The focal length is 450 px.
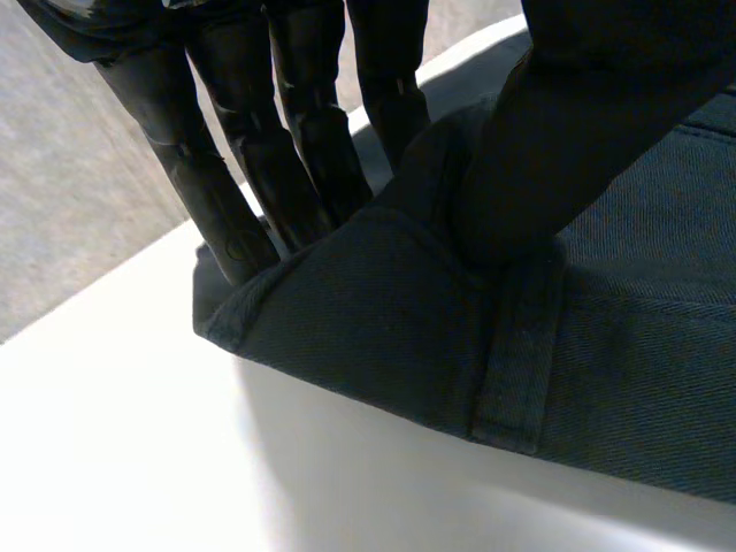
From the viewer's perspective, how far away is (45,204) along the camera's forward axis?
19.02 inches

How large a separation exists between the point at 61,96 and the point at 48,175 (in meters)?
0.09

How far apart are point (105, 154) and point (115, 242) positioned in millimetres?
100

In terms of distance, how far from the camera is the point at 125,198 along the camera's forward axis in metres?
0.53

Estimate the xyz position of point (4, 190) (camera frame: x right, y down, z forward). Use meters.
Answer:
(-0.375, -0.092, 0.460)

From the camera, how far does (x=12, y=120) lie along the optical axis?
45.6cm

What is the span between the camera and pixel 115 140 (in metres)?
0.51

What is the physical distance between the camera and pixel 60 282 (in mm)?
501

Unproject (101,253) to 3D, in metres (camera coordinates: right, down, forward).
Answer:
(-0.311, -0.031, 0.522)

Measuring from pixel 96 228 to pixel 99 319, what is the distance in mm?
194

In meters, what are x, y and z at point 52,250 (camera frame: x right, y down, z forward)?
(-0.349, -0.033, 0.492)

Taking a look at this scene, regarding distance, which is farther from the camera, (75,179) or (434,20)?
(434,20)

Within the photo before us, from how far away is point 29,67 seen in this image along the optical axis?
45.9 cm

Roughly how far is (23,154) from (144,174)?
0.12m

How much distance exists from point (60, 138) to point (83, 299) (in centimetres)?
17.7

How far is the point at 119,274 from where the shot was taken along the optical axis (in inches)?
19.05

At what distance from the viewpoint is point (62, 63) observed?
1.557 feet

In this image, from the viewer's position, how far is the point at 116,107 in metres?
0.51

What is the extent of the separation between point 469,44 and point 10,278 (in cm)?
71.3
